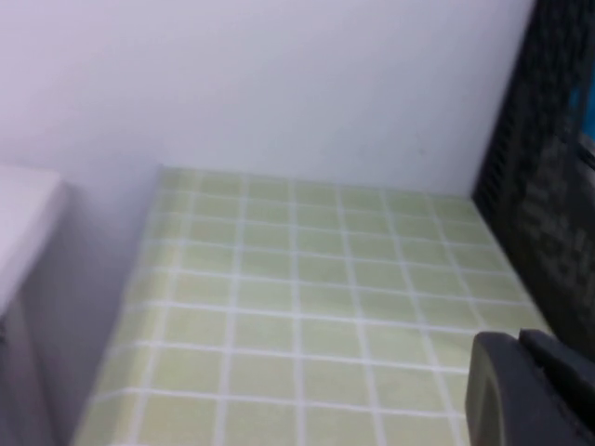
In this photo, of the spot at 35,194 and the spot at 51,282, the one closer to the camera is the spot at 35,194.
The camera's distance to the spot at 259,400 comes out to 36 centimetres.
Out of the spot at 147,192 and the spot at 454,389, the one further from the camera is the spot at 147,192.
